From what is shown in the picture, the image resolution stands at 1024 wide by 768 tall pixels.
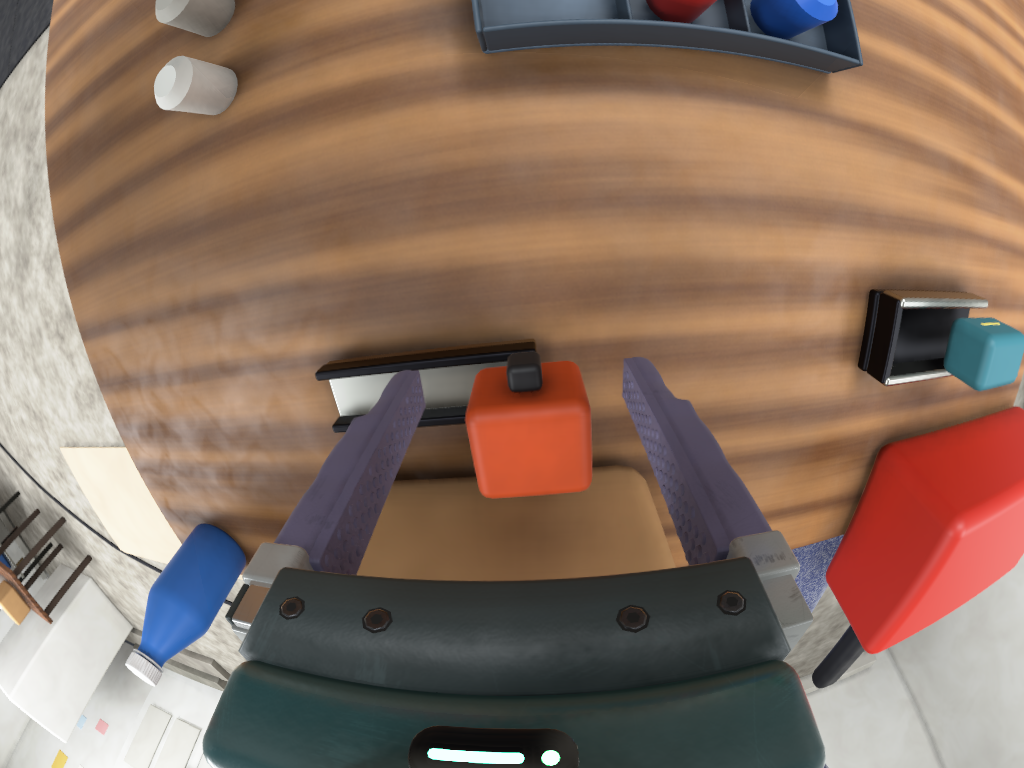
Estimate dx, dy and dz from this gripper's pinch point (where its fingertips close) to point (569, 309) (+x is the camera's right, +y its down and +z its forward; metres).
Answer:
(0.028, -0.041, 0.063)

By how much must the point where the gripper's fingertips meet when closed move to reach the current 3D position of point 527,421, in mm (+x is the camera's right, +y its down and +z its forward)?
(2, 15, -8)

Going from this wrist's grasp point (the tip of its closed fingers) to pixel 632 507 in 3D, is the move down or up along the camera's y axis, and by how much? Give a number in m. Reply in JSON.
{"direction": "down", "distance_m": 0.070}

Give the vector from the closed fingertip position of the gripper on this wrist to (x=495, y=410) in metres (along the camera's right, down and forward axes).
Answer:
(-0.010, 0.011, -0.007)

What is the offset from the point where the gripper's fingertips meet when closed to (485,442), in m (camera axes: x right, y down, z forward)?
(-0.014, 0.024, -0.003)

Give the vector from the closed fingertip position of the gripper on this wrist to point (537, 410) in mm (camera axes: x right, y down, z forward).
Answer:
(6, 11, -8)

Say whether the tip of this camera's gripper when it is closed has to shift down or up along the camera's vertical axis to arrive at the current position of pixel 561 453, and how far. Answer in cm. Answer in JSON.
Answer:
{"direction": "down", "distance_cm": 2.8}

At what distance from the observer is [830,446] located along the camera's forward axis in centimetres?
26.7

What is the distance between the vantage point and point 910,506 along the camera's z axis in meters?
0.21

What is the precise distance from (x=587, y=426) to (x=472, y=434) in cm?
4.5

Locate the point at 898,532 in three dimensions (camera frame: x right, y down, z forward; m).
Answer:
(0.313, 0.120, 0.225)

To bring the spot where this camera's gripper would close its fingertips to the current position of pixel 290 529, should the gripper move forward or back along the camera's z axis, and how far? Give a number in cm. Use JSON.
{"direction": "back", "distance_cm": 8.3}

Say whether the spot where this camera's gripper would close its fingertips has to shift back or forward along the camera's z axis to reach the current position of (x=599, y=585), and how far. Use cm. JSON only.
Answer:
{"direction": "back", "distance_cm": 11.1}

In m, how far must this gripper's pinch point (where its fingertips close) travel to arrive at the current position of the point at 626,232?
0.11

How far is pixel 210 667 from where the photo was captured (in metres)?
2.13

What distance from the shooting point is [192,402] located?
268 mm

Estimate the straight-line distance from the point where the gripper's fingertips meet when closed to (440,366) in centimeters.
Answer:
7.1

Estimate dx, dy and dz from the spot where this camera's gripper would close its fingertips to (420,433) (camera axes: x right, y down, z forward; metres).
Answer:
(-0.063, 0.033, 0.101)

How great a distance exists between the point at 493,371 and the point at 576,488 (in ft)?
0.21

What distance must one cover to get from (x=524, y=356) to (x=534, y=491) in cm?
5.7
